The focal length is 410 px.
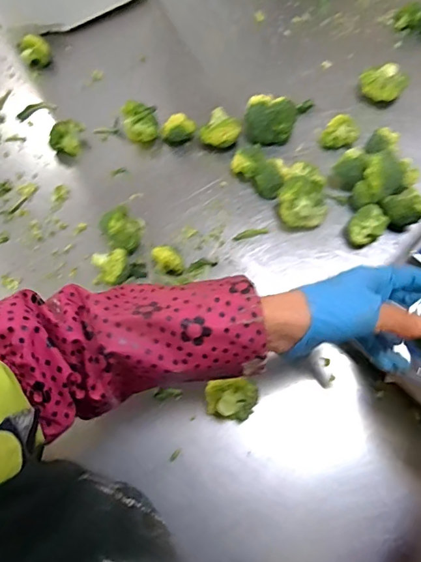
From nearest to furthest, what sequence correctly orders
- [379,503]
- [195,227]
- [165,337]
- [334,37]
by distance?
[165,337] → [379,503] → [195,227] → [334,37]

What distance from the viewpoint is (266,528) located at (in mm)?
459

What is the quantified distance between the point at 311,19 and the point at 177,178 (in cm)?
35.9

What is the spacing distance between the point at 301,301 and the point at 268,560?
31.9cm

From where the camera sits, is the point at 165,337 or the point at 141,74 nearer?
the point at 165,337

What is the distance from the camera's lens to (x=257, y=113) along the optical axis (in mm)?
580

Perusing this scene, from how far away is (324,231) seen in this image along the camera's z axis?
1.856 ft

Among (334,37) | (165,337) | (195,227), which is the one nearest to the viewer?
(165,337)

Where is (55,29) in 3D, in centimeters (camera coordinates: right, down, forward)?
(-25.7, -41.6, 68.0)

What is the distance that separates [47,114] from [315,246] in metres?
0.457

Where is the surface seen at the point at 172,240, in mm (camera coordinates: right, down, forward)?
(-52, -56, 561)

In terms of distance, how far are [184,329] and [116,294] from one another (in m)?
0.074

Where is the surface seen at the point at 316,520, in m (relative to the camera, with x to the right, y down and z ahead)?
(0.118, 0.267, 0.458)

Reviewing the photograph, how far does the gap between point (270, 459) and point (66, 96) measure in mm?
611

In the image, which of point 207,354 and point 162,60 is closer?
point 207,354

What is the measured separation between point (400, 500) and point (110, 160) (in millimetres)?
573

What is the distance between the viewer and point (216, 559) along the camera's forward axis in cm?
44.8

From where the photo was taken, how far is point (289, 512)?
0.463 meters

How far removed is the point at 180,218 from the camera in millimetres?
574

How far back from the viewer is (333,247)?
561 millimetres

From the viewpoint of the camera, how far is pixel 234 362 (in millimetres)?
329

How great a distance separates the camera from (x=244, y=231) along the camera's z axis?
56.5 centimetres
